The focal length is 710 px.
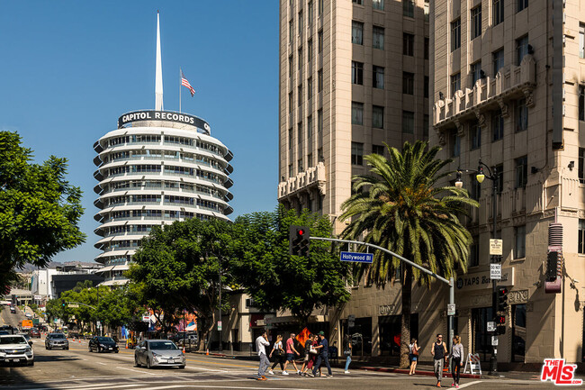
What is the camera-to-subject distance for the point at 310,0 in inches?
2800

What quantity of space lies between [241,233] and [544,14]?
96.1 feet

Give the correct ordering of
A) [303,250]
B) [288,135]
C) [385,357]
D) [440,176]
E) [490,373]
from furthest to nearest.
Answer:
[288,135]
[385,357]
[440,176]
[490,373]
[303,250]

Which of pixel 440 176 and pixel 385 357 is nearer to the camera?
pixel 440 176

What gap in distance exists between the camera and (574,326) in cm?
3809

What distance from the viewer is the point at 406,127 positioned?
2621 inches

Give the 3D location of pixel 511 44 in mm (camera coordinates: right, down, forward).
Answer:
(13473, -9240, 43656)

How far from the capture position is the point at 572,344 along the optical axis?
3794 centimetres

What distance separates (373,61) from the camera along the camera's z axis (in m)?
65.4

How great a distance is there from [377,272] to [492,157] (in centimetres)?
1039

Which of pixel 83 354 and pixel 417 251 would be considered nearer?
pixel 417 251

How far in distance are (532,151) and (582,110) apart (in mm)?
3541

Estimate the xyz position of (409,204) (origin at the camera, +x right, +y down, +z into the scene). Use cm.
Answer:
(695, 53, 4200)

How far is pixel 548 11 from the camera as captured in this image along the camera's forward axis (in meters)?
40.3

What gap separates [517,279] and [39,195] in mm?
30709

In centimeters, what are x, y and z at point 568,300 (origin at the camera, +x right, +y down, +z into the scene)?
(1482, 566, 3816)

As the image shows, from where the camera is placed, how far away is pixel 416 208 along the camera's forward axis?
4191 centimetres

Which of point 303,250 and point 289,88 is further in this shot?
point 289,88

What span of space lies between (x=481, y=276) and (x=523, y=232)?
13.5ft

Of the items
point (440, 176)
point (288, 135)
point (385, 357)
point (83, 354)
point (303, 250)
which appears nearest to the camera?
point (303, 250)

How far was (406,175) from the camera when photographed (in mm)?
43406

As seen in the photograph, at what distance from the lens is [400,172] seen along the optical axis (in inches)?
1715

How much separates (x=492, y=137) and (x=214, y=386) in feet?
89.1
